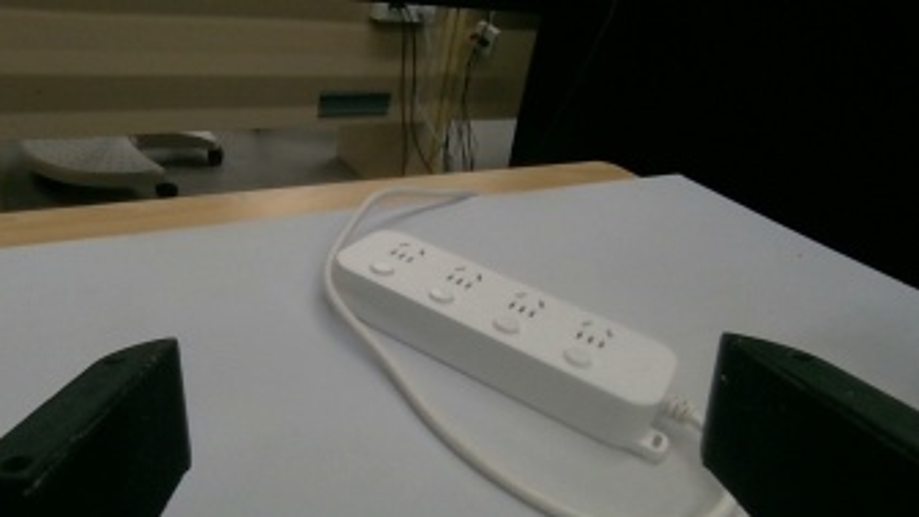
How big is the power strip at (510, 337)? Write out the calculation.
Physical size: about 19.6 cm
Endpoints: (336, 258), (660, 405)
Size in pixels = sqrt((660 - 336)^2 + (405 - 258)^2) = 356 px
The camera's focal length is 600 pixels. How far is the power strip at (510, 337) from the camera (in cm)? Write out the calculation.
Depth = focal length * physical size / size in pixels = 600 * 19.6 / 356 = 33.0 cm
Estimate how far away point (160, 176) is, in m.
1.761
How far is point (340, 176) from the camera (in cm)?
214.8
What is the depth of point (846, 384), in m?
0.075
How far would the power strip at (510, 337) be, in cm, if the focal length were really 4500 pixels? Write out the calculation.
Depth = focal length * physical size / size in pixels = 4500 * 19.6 / 356 = 247.8 cm
